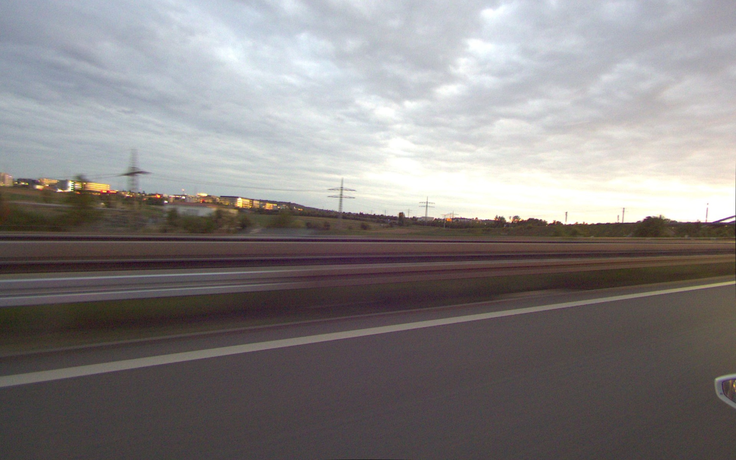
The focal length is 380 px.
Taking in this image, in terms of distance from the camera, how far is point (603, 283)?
10.9 metres

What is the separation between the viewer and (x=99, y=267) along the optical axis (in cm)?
733

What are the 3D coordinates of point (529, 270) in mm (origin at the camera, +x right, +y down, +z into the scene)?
(3890, 882, 9224)

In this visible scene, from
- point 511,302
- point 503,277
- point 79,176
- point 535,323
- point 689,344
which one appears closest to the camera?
point 689,344

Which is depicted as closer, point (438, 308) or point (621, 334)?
point (621, 334)

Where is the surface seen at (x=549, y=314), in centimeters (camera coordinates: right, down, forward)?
(333, 145, 700)

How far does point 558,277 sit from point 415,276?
5841mm

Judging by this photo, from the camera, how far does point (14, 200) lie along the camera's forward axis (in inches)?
2929

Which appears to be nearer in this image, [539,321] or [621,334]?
[621,334]

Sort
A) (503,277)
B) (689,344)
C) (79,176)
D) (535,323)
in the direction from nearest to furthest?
(689,344)
(535,323)
(503,277)
(79,176)

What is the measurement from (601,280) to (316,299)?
9.25 metres

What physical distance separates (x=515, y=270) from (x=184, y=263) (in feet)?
24.5

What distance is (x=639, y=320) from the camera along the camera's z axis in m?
6.66

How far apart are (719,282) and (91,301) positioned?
17003 mm

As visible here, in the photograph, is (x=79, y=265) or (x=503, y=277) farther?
(x=503, y=277)

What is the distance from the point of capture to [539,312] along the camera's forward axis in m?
7.04

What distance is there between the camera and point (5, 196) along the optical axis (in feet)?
242

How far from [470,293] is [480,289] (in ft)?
1.06

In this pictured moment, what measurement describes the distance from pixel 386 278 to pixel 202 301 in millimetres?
3419

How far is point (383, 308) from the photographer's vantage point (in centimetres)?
682

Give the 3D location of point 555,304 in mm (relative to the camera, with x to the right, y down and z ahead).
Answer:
(3910, 1451, 8000)

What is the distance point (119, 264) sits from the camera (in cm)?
752

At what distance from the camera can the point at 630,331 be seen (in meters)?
5.89
